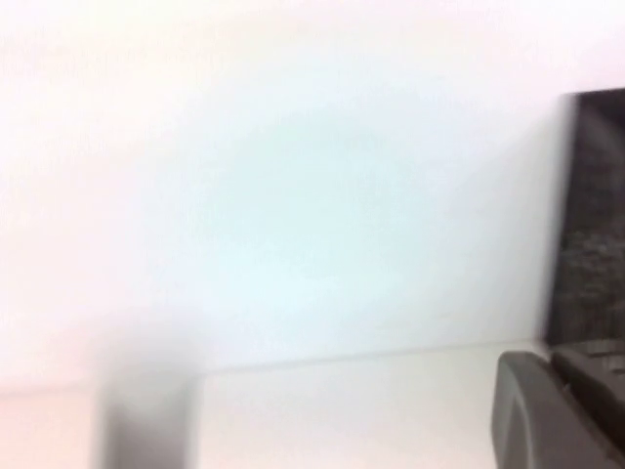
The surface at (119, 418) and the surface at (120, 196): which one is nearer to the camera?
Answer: the surface at (120, 196)
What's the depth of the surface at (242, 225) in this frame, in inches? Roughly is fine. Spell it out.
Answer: twenty-two inches
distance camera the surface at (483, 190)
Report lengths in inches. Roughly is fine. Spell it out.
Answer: twenty-two inches
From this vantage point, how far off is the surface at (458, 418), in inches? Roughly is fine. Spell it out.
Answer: twenty-three inches
